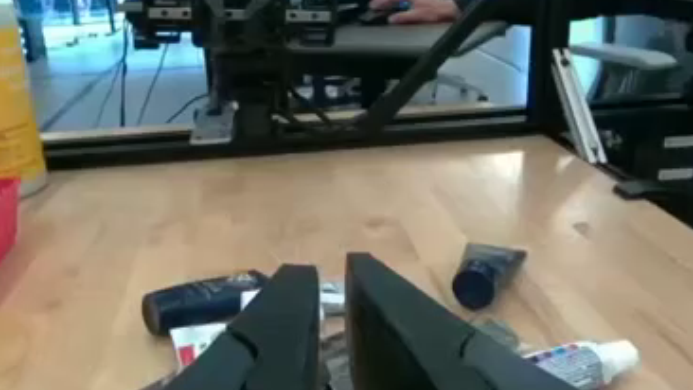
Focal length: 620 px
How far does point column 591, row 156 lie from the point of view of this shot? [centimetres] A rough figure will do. Depth: 69 cm.
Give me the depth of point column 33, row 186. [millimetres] About 639 mm from the camera.
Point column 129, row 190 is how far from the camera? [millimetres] It's roughly 641 mm from the lens.
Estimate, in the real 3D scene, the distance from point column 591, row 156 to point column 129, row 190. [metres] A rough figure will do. Roughly 0.50 m in a straight line.
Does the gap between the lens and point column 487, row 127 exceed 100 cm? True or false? false
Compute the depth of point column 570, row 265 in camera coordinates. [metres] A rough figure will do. Depth: 0.49 m.
